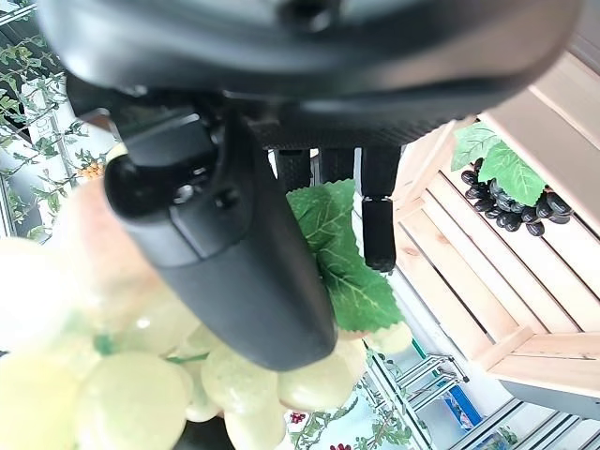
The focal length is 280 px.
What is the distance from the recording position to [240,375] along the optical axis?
9.0 centimetres

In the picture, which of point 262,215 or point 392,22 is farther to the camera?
point 262,215

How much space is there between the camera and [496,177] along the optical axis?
0.32 m

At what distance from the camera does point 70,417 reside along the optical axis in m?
0.08

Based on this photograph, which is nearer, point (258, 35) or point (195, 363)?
point (258, 35)

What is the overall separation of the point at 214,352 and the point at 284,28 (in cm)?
8.9

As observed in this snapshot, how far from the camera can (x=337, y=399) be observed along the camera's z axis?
0.10m

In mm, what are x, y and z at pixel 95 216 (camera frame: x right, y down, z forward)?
(-58, -5, 80)

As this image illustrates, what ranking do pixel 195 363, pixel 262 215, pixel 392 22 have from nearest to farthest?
pixel 392 22 → pixel 262 215 → pixel 195 363

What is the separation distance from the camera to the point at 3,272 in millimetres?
88

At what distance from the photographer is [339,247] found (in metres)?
0.10

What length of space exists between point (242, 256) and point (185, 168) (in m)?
0.02

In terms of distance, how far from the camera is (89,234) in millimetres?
81

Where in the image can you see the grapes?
(141, 374)

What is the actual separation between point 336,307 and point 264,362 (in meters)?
0.03

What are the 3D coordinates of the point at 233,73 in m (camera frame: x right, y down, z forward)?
(-0.012, -0.029, 0.052)

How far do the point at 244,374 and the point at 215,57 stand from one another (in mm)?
86

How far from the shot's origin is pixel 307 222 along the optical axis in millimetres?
105
